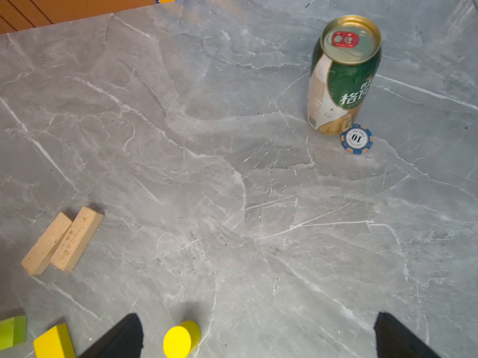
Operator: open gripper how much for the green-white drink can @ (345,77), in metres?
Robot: 0.061 m
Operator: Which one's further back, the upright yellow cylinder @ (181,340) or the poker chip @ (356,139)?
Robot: the poker chip
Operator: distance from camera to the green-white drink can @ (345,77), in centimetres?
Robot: 22.2 cm
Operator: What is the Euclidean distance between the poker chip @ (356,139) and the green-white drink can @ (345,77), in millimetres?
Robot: 107 mm
